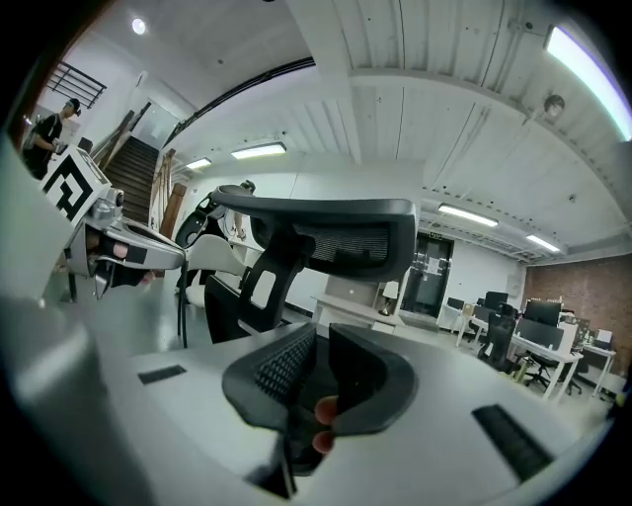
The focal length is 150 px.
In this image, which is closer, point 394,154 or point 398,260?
point 398,260

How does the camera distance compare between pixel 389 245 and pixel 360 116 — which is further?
pixel 360 116

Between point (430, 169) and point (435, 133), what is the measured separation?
2.305ft

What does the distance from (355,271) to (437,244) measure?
5.05 meters

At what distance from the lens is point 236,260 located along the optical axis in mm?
1108

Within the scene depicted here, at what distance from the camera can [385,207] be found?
0.352 ft

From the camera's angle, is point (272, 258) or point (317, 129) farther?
point (317, 129)

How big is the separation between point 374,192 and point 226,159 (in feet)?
11.66

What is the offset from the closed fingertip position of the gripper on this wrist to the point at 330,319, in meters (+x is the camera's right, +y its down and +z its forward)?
(0.147, 0.796, 1.657)

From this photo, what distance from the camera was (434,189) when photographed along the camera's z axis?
2215 millimetres

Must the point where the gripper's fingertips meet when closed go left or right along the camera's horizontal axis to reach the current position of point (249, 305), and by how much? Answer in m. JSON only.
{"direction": "left", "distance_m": 0.083}

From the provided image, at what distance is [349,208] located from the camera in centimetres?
10.8

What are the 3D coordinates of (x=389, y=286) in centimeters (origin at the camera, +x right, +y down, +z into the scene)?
(76.8, 37.6, 151.9)

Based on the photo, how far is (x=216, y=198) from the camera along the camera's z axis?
0.549 feet

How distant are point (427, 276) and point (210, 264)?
5.02 meters

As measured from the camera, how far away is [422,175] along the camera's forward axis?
5.734ft

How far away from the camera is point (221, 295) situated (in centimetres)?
26.9

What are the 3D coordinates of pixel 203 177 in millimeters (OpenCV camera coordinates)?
(-3384, -2184, 3482)

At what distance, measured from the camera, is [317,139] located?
6.584ft

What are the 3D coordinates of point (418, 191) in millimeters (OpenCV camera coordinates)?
(1351, -825, 1739)

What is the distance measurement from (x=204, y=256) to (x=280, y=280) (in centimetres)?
112.8

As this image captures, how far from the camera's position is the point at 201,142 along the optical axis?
7.701ft

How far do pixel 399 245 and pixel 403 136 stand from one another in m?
2.19

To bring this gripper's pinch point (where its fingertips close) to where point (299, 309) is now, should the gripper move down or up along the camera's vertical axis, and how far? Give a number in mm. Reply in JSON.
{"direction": "down", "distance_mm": 764}

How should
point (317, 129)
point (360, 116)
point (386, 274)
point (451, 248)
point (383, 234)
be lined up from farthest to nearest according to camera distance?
point (451, 248)
point (317, 129)
point (360, 116)
point (386, 274)
point (383, 234)

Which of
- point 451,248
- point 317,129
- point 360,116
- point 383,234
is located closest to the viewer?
point 383,234

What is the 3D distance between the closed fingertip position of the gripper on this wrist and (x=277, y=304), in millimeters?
71
